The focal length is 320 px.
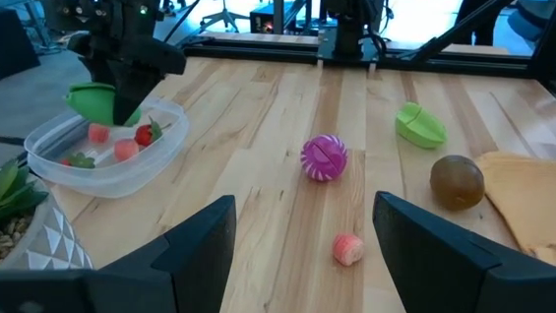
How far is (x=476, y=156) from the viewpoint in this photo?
1.388ft

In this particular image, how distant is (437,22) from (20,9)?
4.32m

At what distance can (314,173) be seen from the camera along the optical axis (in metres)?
0.37

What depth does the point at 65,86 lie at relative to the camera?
106.71 inches

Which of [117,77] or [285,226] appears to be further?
[117,77]

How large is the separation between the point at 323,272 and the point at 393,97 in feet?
1.22

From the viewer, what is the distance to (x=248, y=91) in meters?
0.59

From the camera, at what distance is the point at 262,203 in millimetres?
361

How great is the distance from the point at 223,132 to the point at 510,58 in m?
0.61

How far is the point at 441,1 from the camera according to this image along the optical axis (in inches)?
148.66

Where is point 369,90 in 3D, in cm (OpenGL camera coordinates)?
(16.7, 12.2, -58.3)

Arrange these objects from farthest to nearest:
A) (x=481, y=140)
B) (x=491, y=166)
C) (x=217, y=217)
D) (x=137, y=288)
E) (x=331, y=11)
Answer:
(x=331, y=11), (x=481, y=140), (x=491, y=166), (x=217, y=217), (x=137, y=288)

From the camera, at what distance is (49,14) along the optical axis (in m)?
0.32

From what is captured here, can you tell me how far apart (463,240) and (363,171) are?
33.7 centimetres

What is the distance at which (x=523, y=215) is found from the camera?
1.076ft

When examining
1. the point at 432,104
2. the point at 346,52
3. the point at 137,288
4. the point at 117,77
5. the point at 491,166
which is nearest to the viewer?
the point at 137,288

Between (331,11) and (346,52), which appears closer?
(331,11)

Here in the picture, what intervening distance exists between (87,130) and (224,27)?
3.45 m

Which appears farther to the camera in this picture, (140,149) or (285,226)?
(140,149)

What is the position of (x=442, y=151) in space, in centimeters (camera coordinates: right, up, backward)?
(22.1, 0.7, -43.1)

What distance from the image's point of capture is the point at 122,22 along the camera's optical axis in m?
0.35

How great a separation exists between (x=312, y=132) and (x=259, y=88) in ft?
0.57

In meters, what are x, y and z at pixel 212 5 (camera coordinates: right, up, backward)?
(-0.766, 1.749, -3.642)
